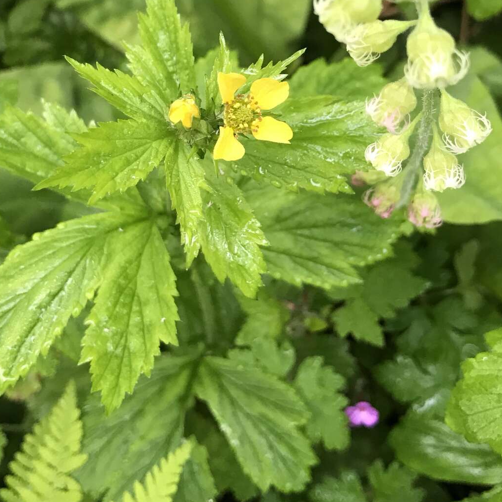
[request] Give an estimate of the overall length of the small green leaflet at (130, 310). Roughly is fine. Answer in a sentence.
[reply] It measures roughly 3 cm.
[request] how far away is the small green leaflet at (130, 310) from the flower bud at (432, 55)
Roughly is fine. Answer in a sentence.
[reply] I'd say 7 cm.
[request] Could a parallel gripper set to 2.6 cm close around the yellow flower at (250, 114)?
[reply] yep
